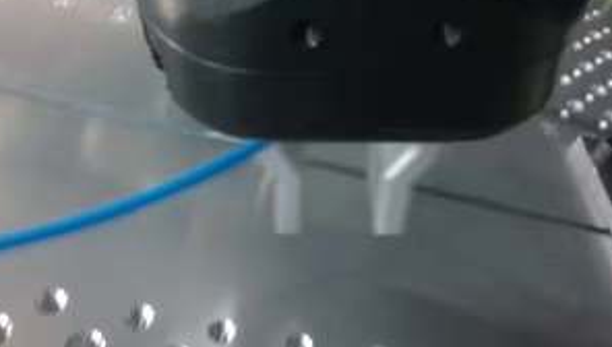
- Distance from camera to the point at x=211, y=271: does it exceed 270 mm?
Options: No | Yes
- No
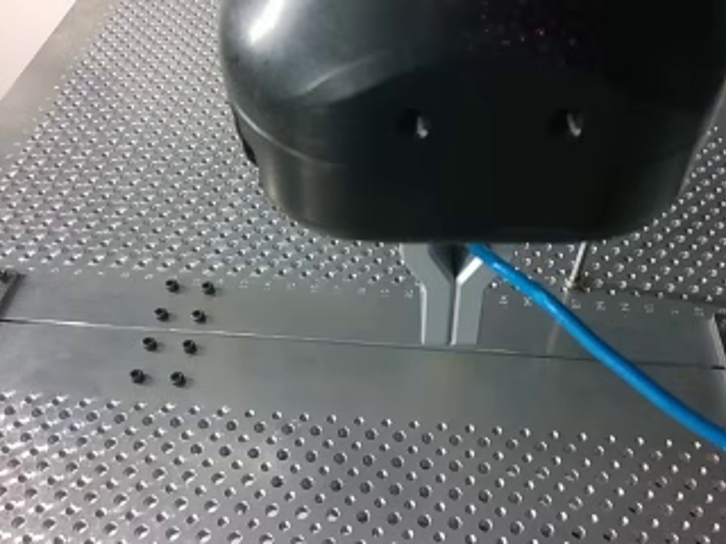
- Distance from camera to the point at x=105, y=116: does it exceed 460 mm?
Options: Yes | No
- Yes
